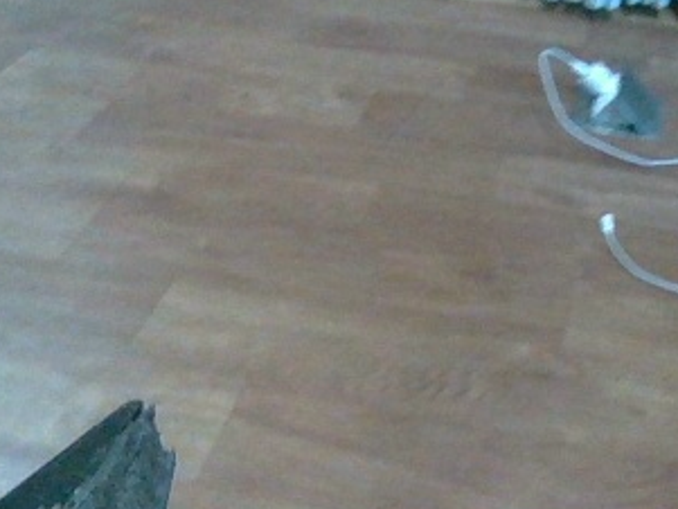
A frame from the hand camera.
### How far is the floor at column 284, row 359 from me, looking through this camera?
[a] 1626 mm
[b] 489 mm
[c] 2964 mm
[d] 892 mm
[d]

### Which is the more distant of point column 550, row 79 and point column 402, row 185?
[a] point column 550, row 79
[b] point column 402, row 185
[a]

### I need to know which of point column 501, row 95 and point column 5, row 332 is farther from the camera.
[a] point column 501, row 95
[b] point column 5, row 332
[a]

